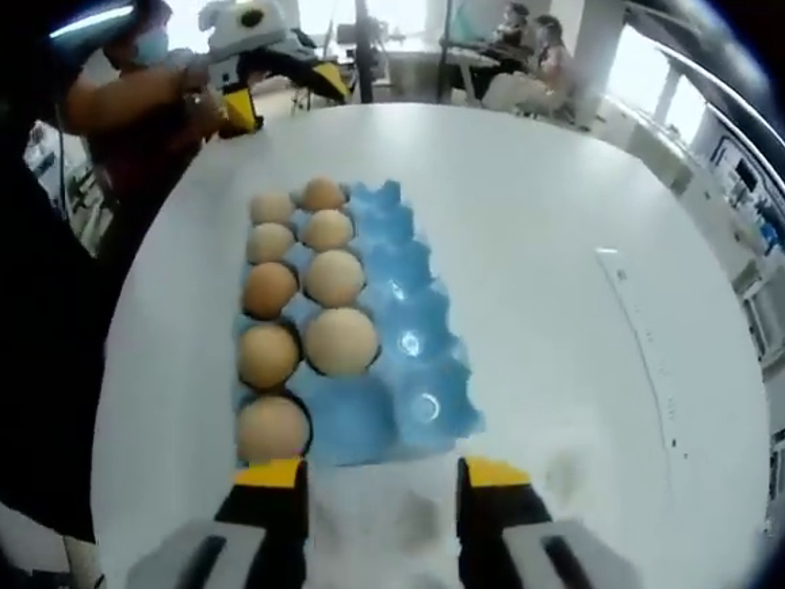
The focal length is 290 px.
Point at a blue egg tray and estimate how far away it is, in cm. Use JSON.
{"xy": [408, 409], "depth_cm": 15.1}
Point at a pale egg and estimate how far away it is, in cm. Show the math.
Location: (334, 274)
Edges: (305, 278), (364, 278)
Size in pixels = 364 - 305 = 59 px
Real size ≈ 3.8 cm
Distance = focal length * real size / size in pixels = 290 * 3.8 / 59 = 18.7 cm
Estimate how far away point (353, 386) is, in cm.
15.7
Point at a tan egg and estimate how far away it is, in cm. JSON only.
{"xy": [265, 345], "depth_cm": 14.7}
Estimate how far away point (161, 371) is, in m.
0.186
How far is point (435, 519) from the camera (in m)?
0.121
